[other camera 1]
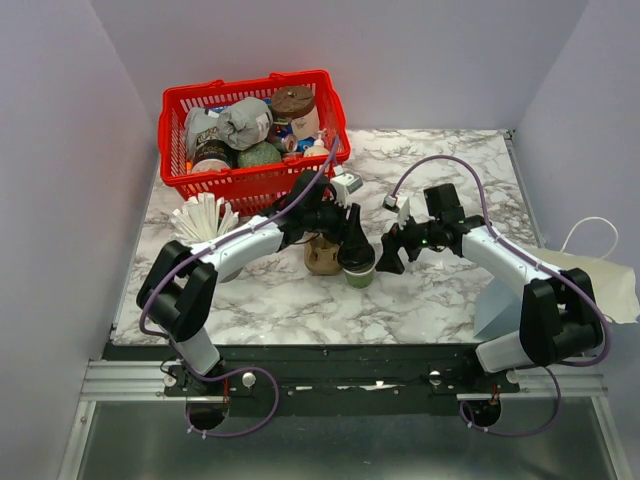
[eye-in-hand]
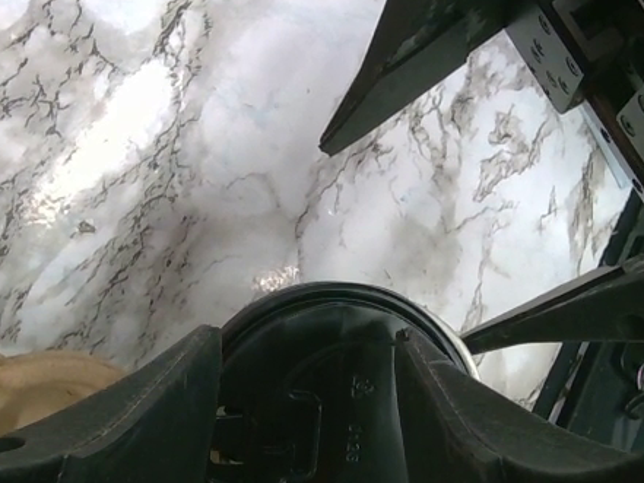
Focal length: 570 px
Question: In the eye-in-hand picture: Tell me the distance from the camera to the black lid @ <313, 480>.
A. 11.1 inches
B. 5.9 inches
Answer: B.

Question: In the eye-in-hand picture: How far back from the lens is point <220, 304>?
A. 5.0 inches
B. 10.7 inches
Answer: B.

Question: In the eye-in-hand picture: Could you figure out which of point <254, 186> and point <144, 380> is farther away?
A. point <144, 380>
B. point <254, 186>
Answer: B.

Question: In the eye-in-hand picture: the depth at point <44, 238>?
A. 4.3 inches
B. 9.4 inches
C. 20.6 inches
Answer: B.

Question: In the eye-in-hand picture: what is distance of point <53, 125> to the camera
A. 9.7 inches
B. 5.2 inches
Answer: A.

